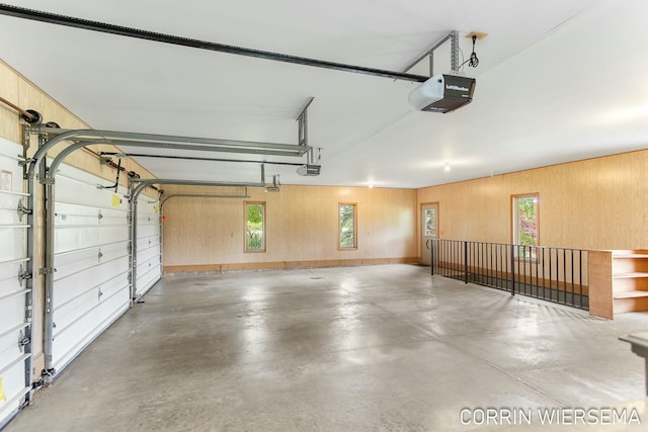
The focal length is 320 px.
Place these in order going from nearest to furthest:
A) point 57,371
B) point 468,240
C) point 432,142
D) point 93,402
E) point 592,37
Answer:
point 592,37 < point 93,402 < point 57,371 < point 432,142 < point 468,240

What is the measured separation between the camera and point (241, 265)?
9.38 m

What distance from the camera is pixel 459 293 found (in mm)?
6102

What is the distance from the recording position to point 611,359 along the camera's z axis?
3.12 meters

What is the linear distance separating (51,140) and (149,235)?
4582 mm

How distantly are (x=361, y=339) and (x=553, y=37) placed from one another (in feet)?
10.6

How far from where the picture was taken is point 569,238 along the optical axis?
6.30 metres

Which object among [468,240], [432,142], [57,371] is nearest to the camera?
[57,371]

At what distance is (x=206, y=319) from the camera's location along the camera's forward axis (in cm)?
461

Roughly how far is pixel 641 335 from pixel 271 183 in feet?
28.1

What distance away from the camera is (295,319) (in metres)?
4.54

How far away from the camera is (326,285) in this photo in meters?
7.03

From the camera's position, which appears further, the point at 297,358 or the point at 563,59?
the point at 297,358

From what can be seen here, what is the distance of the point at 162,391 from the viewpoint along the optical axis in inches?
103

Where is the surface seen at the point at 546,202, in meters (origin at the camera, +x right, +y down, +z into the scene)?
(4.67, -0.28, 6.75)

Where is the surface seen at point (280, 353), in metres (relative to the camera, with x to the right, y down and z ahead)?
(-0.45, 1.43, 3.34)

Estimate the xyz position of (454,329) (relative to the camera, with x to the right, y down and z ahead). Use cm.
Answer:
(164, 143, 404)

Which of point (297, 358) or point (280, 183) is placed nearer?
point (297, 358)

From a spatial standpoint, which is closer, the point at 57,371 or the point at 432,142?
the point at 57,371

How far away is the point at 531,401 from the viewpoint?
240cm

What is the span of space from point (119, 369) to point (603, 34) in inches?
180

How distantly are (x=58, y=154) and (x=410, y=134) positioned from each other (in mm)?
3915

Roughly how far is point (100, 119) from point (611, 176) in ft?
25.5
